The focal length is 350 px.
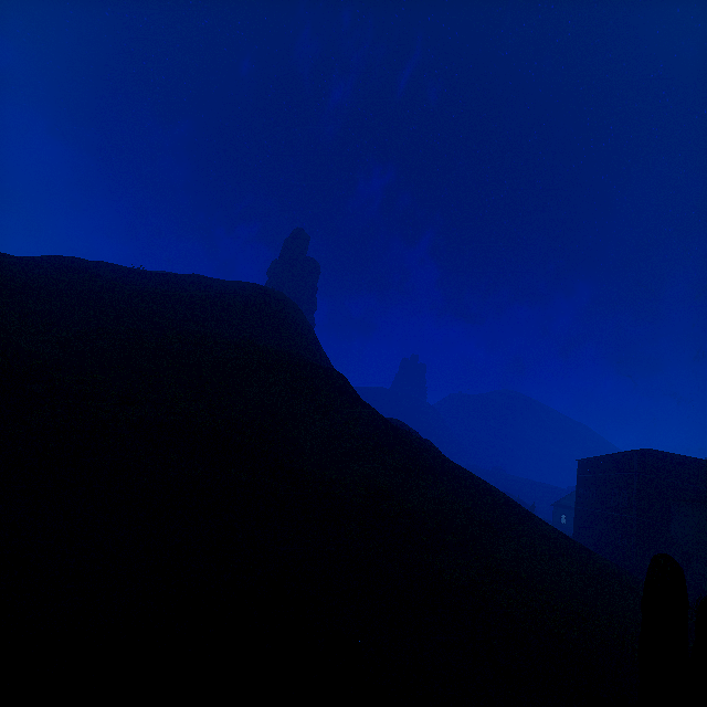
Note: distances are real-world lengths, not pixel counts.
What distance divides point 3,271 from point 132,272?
12.1m

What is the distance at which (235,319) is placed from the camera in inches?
1415

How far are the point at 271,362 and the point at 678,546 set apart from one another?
119ft

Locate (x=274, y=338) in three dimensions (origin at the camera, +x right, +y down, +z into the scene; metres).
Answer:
(-8.39, -1.58, 37.56)

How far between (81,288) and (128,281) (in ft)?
30.7

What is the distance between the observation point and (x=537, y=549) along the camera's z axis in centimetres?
2144

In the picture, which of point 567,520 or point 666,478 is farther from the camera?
point 567,520

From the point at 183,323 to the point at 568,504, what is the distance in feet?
273

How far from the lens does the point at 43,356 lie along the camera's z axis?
672 inches

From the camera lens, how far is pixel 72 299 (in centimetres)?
2575

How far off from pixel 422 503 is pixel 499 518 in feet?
23.8

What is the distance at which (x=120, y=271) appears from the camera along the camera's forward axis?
3875 centimetres

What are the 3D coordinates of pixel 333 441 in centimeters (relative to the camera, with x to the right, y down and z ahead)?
(-145, 625, 2514)

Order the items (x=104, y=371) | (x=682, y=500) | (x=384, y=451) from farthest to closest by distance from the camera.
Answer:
(x=682, y=500), (x=384, y=451), (x=104, y=371)

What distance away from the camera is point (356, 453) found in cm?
2503

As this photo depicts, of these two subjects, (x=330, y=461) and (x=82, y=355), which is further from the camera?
(x=330, y=461)

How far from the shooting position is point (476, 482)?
2883 cm

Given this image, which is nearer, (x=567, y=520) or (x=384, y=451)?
(x=384, y=451)

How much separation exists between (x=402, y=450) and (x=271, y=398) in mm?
11235

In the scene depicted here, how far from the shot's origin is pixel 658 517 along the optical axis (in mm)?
32156

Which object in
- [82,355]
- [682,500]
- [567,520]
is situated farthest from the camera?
[567,520]

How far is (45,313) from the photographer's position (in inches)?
910

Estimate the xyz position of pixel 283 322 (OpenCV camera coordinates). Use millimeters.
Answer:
(-8204, -3682, 41344)
